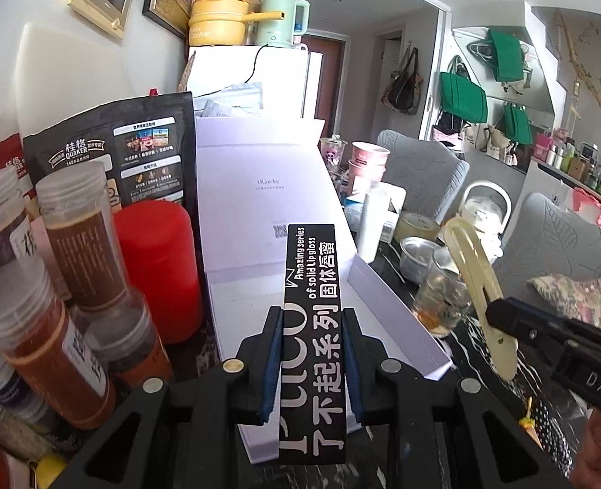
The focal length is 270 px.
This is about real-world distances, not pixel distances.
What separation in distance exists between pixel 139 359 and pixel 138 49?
72.6 cm

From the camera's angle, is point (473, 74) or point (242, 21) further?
point (473, 74)

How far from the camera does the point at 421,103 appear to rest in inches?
67.81

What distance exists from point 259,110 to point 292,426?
60.9 cm

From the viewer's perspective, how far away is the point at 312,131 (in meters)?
0.458

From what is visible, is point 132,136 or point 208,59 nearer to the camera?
point 132,136

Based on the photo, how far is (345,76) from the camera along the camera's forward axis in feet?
10.520

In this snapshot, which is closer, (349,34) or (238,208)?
(238,208)

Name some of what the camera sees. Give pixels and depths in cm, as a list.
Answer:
- long black cardboard lip-gloss box (312,334): 10.5 cm

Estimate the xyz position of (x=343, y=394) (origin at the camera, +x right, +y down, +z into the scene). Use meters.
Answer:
(0.016, 0.056, 0.088)

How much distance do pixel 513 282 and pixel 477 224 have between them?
0.293 m

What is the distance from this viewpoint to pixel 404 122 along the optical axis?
202.3 centimetres

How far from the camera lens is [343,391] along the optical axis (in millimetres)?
89

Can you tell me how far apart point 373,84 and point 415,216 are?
111.27 inches

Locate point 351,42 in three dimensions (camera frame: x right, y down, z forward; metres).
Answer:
(0.692, -2.850, 2.944)

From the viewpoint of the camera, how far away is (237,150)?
1.393 feet

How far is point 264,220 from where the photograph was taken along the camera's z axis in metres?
0.377

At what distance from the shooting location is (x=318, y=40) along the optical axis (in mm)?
3007
